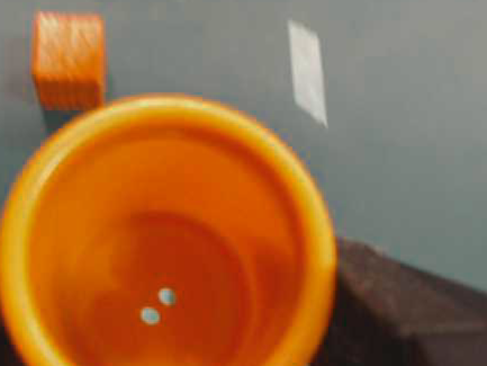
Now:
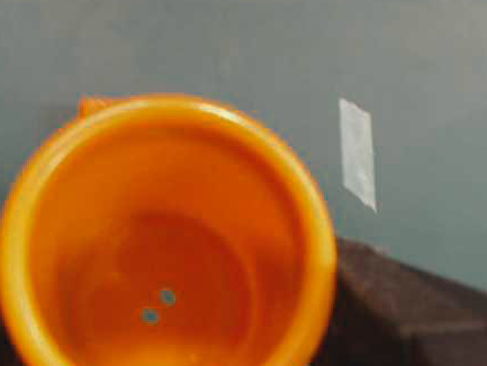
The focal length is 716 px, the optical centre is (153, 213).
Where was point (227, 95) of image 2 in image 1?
[181, 23]
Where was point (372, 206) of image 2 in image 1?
[324, 124]
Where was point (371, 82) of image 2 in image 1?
[319, 10]
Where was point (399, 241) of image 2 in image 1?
[351, 153]
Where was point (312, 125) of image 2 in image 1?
[263, 49]
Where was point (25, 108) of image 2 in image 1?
out of view
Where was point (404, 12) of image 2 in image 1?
out of view
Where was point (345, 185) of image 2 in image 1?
[298, 102]
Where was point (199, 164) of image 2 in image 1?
moved
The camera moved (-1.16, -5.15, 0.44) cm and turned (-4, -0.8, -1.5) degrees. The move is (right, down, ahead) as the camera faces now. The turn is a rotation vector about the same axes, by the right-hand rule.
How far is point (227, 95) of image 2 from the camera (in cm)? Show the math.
Match in image 1: (181, 23)
Lens distortion: small
Corrected for the turn = (181, 23) rotated by (4, 0.8, 1.5) degrees = (197, -31)
Parallax in y = -31 - 95 = -126 px
Pixels from centre = -31 - 213 = -244 px
Depth = (focal length * move down - pixels from centre * move ahead) / parallax = (716 * (-5.15) - (-244) * 0.44) / (-126) = (-3687.4 - (-107.36)) / (-126) = -3580.04 / (-126) = 28.4 cm
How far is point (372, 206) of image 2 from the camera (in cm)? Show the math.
Match in image 1: (324, 124)
Lens distortion: small
Corrected for the turn = (324, 124) rotated by (4, 0.8, 1.5) degrees = (340, 77)
Parallax in y = 77 - 206 = -129 px
Pixels from centre = 77 - 213 = -136 px
Depth = (focal length * move down - pixels from centre * move ahead) / parallax = (716 * (-5.15) - (-136) * 0.44) / (-129) = (-3687.4 - (-59.84)) / (-129) = -3627.56 / (-129) = 28.1 cm
